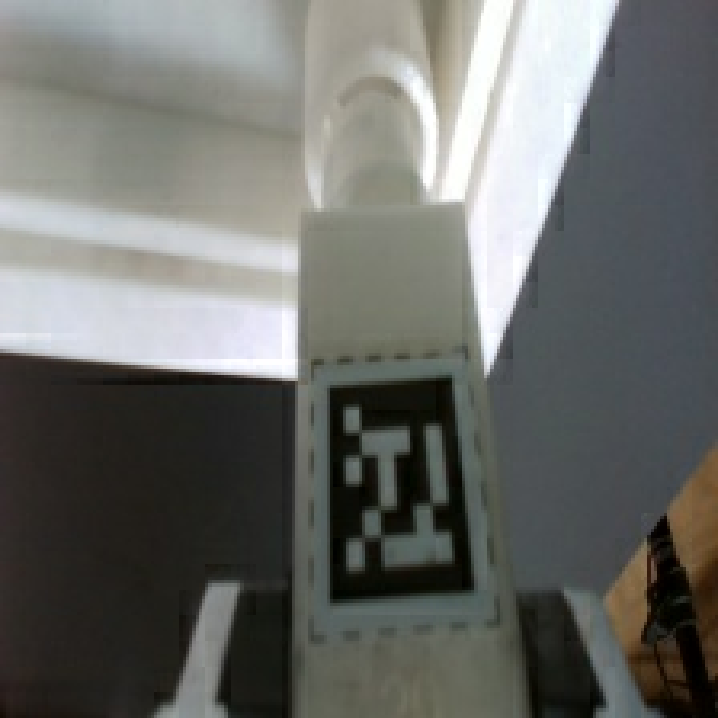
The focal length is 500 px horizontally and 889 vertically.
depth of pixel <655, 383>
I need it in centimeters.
Looks like 22.0 cm.
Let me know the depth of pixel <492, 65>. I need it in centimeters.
11.4 cm.
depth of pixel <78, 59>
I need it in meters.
The depth is 0.135 m.
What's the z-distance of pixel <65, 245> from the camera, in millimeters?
Roughly 136 mm.
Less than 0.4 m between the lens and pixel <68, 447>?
yes
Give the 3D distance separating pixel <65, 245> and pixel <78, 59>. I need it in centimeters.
The distance is about 2.8 cm.
